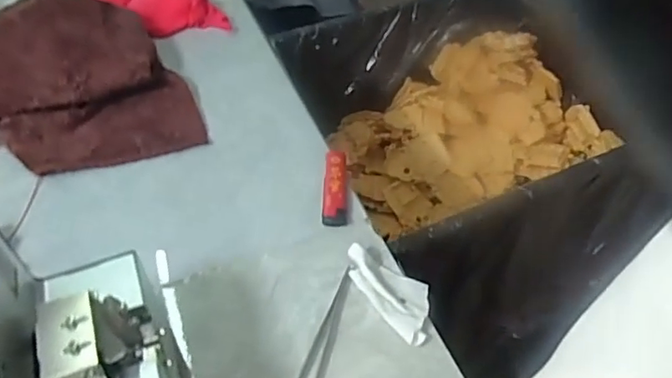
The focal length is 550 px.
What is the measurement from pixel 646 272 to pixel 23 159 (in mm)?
483

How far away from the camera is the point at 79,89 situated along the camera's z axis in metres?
0.524

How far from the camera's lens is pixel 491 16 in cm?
89.2

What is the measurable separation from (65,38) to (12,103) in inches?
3.15

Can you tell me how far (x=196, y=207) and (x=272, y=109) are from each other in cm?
13.3

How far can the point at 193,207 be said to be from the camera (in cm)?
46.3

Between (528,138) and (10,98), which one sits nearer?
(10,98)

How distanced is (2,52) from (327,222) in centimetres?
34.3

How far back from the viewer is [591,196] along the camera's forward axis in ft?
1.994

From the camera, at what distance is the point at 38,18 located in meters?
0.533

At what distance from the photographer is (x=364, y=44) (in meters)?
0.856

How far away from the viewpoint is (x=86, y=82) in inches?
20.65

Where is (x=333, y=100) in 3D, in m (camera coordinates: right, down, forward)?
(-0.003, -0.143, 0.894)

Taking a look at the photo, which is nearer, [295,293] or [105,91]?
[295,293]

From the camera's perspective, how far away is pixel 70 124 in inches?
20.49

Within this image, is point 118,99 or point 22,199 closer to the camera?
point 22,199

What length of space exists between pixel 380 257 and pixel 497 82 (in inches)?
22.42

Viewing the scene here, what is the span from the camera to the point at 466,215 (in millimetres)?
545

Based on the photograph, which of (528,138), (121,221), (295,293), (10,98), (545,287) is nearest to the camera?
(295,293)

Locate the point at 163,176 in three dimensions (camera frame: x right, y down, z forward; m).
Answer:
(-0.153, -0.011, 0.486)

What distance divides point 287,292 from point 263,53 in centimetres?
31.1

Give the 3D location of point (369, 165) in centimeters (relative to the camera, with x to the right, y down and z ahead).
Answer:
(5.4, -3.8, 88.4)

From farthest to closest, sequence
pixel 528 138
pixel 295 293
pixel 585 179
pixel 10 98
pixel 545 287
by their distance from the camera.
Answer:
pixel 528 138
pixel 545 287
pixel 585 179
pixel 10 98
pixel 295 293
